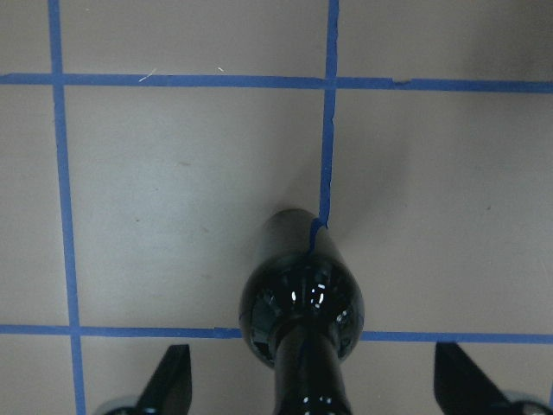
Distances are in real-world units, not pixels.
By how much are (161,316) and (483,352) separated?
323 mm

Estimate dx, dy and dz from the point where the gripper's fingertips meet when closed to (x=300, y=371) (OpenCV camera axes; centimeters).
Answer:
(-0.4, 0.8, 0.1)

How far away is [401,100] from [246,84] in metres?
0.138

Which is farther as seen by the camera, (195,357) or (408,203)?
(195,357)

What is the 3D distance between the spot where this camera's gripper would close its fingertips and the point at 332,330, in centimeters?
4.4

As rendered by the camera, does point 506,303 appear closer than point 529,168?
No

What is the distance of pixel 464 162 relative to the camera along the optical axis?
0.364 metres

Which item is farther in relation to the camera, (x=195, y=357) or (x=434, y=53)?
(x=195, y=357)

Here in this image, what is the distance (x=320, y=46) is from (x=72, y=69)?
219 millimetres

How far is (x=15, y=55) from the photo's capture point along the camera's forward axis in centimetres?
34.9

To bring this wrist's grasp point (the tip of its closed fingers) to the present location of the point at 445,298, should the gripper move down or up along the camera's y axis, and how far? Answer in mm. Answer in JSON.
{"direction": "down", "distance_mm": 31}

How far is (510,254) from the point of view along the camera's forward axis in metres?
0.379

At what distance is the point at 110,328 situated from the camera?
0.396m

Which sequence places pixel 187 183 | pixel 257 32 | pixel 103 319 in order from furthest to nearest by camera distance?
1. pixel 103 319
2. pixel 187 183
3. pixel 257 32

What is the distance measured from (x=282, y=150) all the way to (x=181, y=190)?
0.328 ft

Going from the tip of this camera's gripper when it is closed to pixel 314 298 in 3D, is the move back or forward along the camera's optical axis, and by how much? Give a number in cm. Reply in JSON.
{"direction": "forward", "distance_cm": 5.0}

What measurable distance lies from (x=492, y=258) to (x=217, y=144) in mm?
280

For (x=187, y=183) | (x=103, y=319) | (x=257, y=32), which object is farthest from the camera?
(x=103, y=319)

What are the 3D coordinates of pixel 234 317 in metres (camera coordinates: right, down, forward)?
(-0.045, 0.109, 0.393)

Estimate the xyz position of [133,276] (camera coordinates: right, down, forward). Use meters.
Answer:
(-0.142, 0.067, 0.386)

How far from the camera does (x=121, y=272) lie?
0.385 metres

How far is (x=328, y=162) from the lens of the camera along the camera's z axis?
36.4 cm

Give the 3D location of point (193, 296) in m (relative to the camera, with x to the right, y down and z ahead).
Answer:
(-0.085, 0.087, 0.389)

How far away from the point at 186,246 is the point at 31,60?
21.3 centimetres

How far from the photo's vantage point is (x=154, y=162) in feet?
1.199

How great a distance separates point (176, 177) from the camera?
36.8 cm

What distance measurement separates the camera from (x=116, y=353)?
1.316 feet
